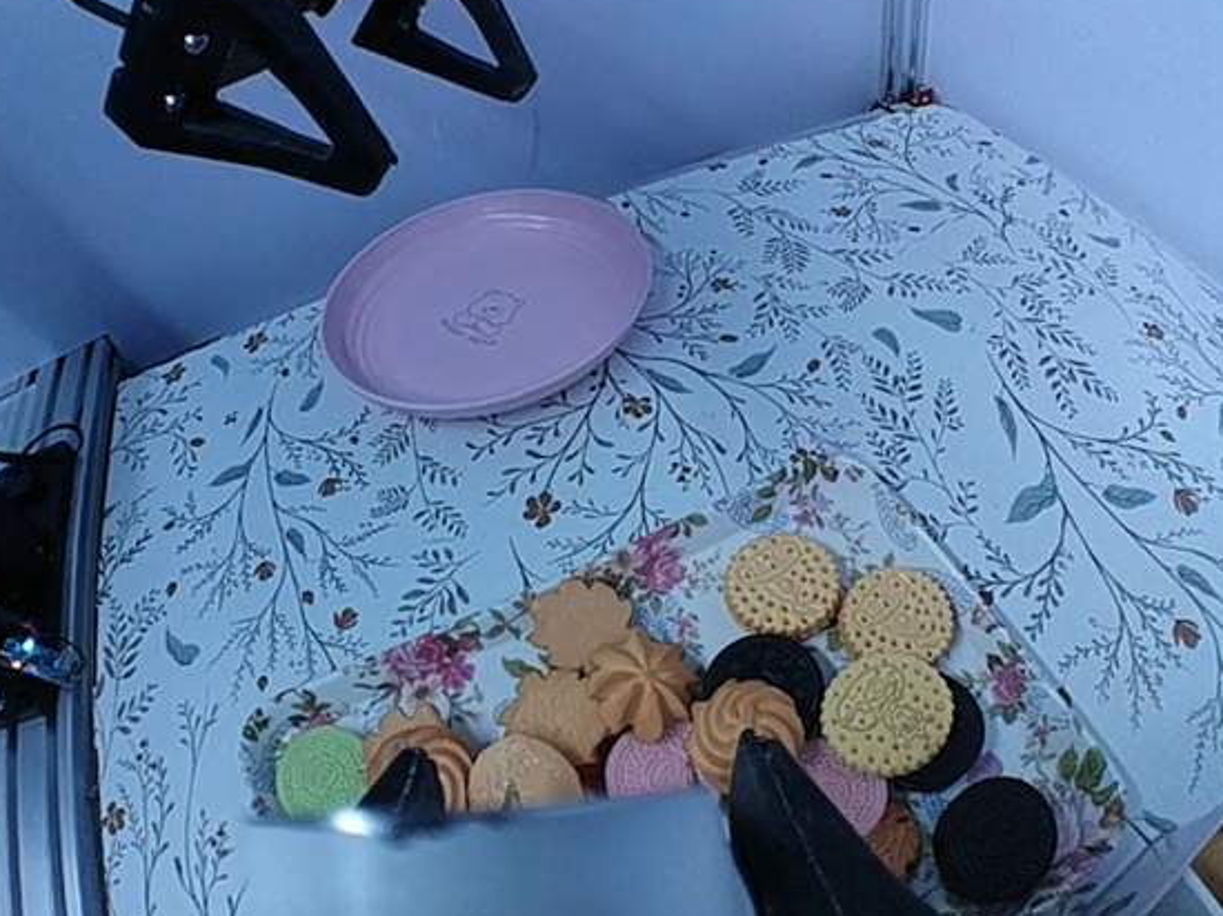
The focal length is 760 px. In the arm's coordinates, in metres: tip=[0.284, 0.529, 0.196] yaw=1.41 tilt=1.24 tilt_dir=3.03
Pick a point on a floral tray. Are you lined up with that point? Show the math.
Floral tray: pixel (465, 670)
Spot straight below the gripper: (665, 914)
Gap right in the image ≈ -0.075 m
Gap up in the image ≈ 0.102 m
Image right, in the arm's axes = (cos(yaw), sin(yaw)) = (cos(1.41), sin(1.41)) = (0.160, 0.987)
Image up, in the arm's axes = (-sin(yaw), cos(yaw)) = (-0.987, 0.160)
Move = gap right · image right + gap up · image up = -0.075 · (0.160, 0.987) + 0.102 · (-0.987, 0.160) = (-0.113, -0.058) m
Goal = tip + move = (0.284, 0.529) + (-0.113, -0.058) = (0.171, 0.471) m
Length of the move = √((-0.113)² + (-0.058)²) = 0.127 m
Lined up (within 0.02 m)? 0.127 ≥ 0.02, so no
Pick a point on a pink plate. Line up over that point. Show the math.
Pink plate: pixel (490, 299)
Spot straight below the gripper: (665, 914)
Gap right in the image ≈ -0.079 m
Gap up in the image ≈ 0.337 m
Image right, in the arm's axes = (cos(yaw), sin(yaw)) = (cos(1.41), sin(1.41)) = (0.160, 0.987)
Image up, in the arm's axes = (-sin(yaw), cos(yaw)) = (-0.987, 0.160)
Move = gap right · image right + gap up · image up = -0.079 · (0.160, 0.987) + 0.337 · (-0.987, 0.160) = (-0.345, -0.024) m
Goal = tip + move = (0.284, 0.529) + (-0.345, -0.024) = (-0.061, 0.505) m
Length of the move = √((-0.345)² + (-0.024)²) = 0.346 m
Lined up before the move (within 0.02 m)? 0.346 ≥ 0.02, so no
